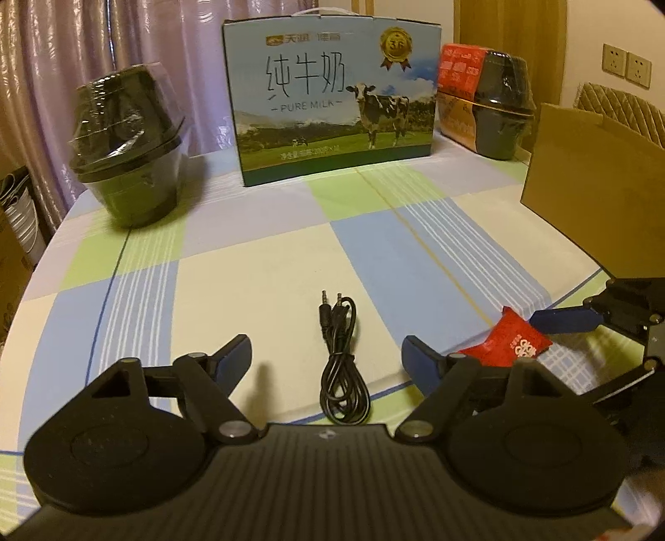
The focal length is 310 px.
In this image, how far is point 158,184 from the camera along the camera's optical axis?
273 millimetres

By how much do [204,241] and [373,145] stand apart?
23.7 centimetres

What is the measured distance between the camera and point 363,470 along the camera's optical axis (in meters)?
0.05

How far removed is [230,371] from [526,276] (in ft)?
0.77

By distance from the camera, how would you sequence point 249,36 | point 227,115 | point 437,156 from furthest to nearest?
1. point 227,115
2. point 437,156
3. point 249,36

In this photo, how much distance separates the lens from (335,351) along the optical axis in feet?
0.56

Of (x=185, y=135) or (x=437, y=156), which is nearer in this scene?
(x=185, y=135)

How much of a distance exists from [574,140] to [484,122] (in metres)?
0.19

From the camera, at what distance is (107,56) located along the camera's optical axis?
0.68 meters

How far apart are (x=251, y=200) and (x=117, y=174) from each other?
14.6 cm

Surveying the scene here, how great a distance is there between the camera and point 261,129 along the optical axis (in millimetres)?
309

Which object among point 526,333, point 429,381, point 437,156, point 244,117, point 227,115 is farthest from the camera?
point 227,115

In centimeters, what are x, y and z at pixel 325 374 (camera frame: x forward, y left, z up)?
(16.2, 0.3, -5.7)

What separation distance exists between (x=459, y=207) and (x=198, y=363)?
294 mm

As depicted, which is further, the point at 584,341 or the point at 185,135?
the point at 185,135

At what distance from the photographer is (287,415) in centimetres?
15.3

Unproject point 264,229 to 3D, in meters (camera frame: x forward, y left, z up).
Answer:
(0.281, 0.060, 0.037)

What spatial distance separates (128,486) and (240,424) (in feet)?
0.10

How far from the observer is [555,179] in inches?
10.14

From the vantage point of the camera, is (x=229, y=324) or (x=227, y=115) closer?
(x=229, y=324)

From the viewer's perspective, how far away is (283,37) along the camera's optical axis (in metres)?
0.25

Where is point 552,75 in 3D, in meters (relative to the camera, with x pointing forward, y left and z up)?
(0.590, -0.635, 0.554)

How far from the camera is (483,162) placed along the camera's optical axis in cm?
40.8
